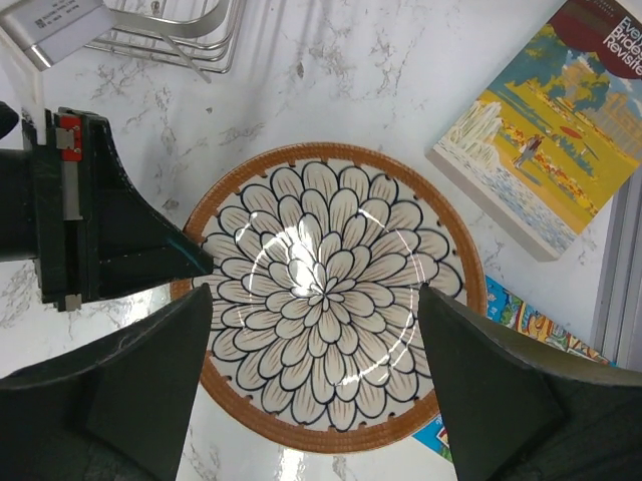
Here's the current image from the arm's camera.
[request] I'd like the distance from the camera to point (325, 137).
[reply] 0.317 metres
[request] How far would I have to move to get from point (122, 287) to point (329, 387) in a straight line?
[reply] 0.155 metres
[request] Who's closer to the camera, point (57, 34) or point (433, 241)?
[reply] point (57, 34)
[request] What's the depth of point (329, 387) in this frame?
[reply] 0.282 metres
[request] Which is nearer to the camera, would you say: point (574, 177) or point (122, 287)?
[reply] point (122, 287)
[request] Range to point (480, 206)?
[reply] 0.316 metres
